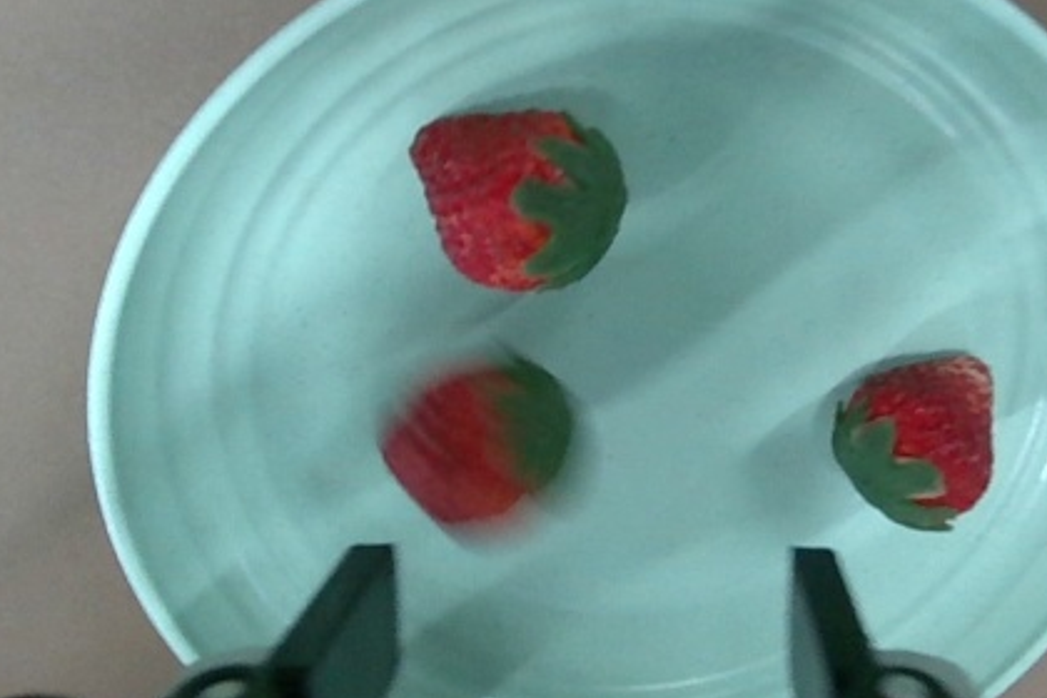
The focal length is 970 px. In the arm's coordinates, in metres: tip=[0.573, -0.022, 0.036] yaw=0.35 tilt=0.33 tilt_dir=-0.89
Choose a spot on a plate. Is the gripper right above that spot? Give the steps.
Plate: pixel (1045, 138)
Going straight down, the gripper lands at: (582, 464)
Gap right in the image ~ 0.084 m
Gap up in the image ~ 0.068 m
Image right, in the arm's axes = (cos(yaw), sin(yaw)) = (cos(0.35), sin(0.35)) = (0.939, 0.343)
Image up, in the arm's axes = (-sin(yaw), cos(yaw)) = (-0.343, 0.939)
Move = gap right * image right + gap up * image up = 0.084 * (0.939, 0.343) + 0.068 * (-0.343, 0.939) = (0.056, 0.093) m
Target = tip + move = (0.573, -0.022) + (0.056, 0.093) = (0.629, 0.071) m
Length of the move = sqrt(0.056**2 + 0.093**2) = 0.109 m
Lined up (within 0.02 m)? 0.109 >= 0.02, so no
